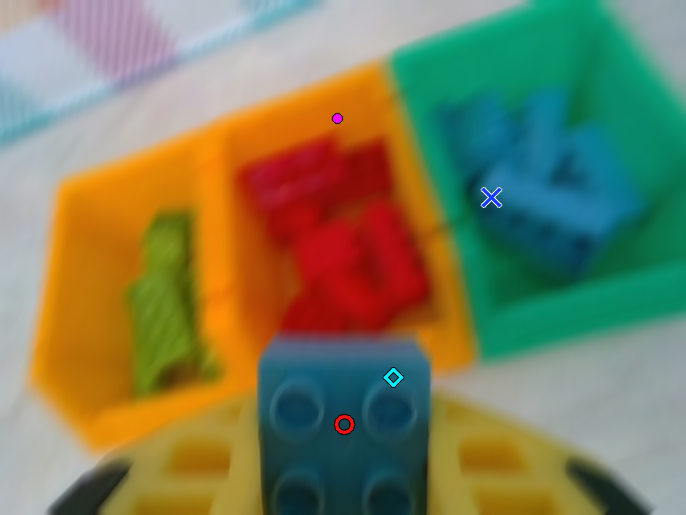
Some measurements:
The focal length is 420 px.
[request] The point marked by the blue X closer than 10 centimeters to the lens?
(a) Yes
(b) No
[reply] (b) No
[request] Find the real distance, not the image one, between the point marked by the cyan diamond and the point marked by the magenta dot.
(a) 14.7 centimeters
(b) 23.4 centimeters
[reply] (b) 23.4 centimeters
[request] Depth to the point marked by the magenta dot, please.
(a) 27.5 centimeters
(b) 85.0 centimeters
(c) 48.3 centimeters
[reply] (a) 27.5 centimeters
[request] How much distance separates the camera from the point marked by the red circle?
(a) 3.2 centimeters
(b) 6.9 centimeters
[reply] (b) 6.9 centimeters
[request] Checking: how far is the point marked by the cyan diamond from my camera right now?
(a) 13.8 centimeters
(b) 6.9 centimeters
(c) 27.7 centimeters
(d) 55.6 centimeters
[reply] (b) 6.9 centimeters
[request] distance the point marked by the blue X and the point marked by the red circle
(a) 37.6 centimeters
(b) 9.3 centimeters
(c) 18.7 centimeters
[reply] (c) 18.7 centimeters
